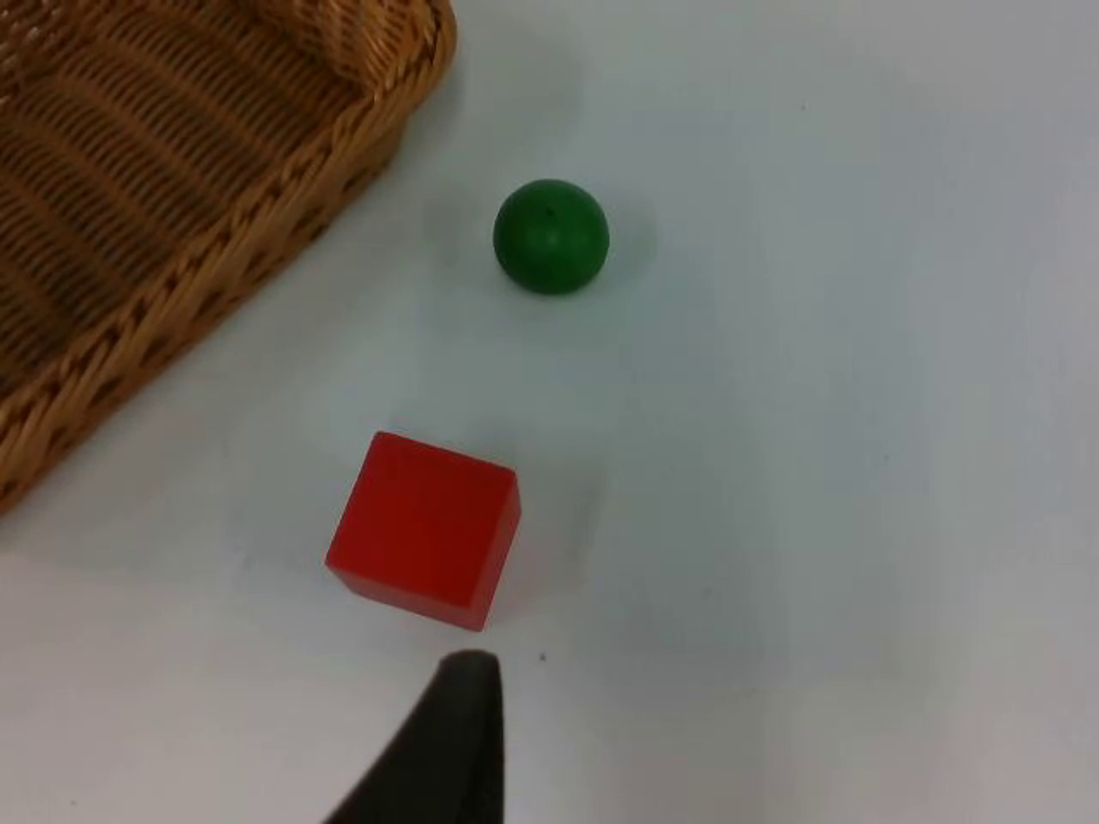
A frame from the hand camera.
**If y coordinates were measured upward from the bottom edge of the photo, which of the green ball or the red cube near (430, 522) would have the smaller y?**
the red cube

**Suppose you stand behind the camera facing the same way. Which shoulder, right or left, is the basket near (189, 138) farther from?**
right

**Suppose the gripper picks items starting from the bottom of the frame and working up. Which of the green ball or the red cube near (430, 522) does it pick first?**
the red cube

